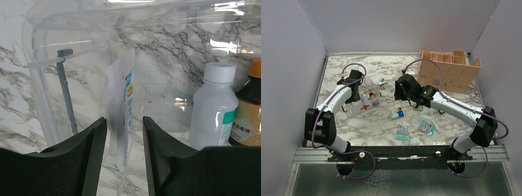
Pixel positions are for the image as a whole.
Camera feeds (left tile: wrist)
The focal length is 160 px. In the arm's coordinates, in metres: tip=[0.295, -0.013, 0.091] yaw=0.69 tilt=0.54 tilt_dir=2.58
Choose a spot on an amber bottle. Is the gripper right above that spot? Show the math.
Amber bottle: pixel (248, 112)
Where the gripper would land: (124, 120)
Gap right in the picture ≈ 0.122 m
Gap up in the picture ≈ 0.000 m
Picture right, in the arm's axes = (cos(yaw), sin(yaw)) = (cos(0.69), sin(0.69)) = (0.771, 0.637)
Picture up, in the arm's axes = (-sin(yaw), cos(yaw)) = (-0.637, 0.771)
Move = gap right × picture right + gap up × picture up = 0.122 × (0.771, 0.637) + 0.000 × (-0.637, 0.771) = (0.094, 0.078) m
Goal = tip + move = (0.295, -0.013) + (0.094, 0.078) = (0.389, 0.065) m
Length of the move = √(0.094² + 0.078²) = 0.122 m
Lined up (within 0.02 m)? 0.122 ≥ 0.02, so no
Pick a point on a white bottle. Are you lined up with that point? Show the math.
White bottle: pixel (214, 107)
Where the gripper would land: (124, 120)
Gap right in the picture ≈ 0.087 m
Gap up in the picture ≈ 0.005 m
Picture right, in the arm's axes = (cos(yaw), sin(yaw)) = (cos(0.69), sin(0.69)) = (0.771, 0.637)
Picture up, in the arm's axes = (-sin(yaw), cos(yaw)) = (-0.637, 0.771)
Move = gap right × picture right + gap up × picture up = 0.087 × (0.771, 0.637) + 0.005 × (-0.637, 0.771) = (0.064, 0.059) m
Goal = tip + move = (0.295, -0.013) + (0.064, 0.059) = (0.359, 0.046) m
Length of the move = √(0.064² + 0.059²) = 0.087 m
Lined up (within 0.02 m)? 0.087 ≥ 0.02, so no
